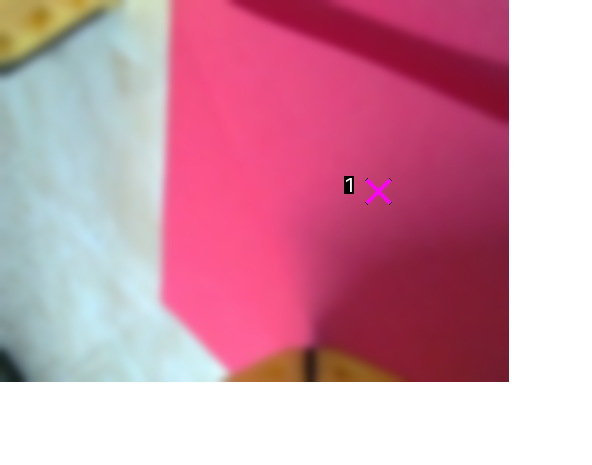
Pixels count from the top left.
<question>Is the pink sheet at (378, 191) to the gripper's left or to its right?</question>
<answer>Right</answer>
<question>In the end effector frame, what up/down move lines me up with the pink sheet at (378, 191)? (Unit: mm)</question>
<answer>Up 44 mm</answer>
